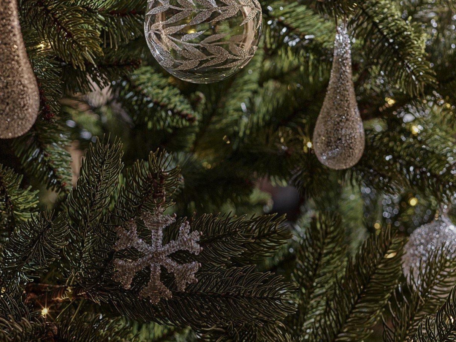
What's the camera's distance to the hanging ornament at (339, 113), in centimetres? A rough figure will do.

From the lens, the hanging ornament at (339, 113) is about 78 centimetres away.

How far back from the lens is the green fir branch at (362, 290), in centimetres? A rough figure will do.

From the lens, the green fir branch at (362, 290) is about 75 centimetres away.

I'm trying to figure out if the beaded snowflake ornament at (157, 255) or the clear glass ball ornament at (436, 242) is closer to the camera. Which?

Comparing the beaded snowflake ornament at (157, 255) and the clear glass ball ornament at (436, 242), the smaller distance from the camera belongs to the beaded snowflake ornament.

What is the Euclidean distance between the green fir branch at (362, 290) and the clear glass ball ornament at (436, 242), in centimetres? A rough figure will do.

Going straight from the green fir branch at (362, 290) to the clear glass ball ornament at (436, 242) covers 16 centimetres.

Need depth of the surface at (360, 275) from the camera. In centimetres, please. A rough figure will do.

From the viewpoint of this photo, the surface at (360, 275) is 76 centimetres away.

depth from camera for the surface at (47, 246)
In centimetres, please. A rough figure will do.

Looking through the camera, the surface at (47, 246) is about 64 centimetres away.

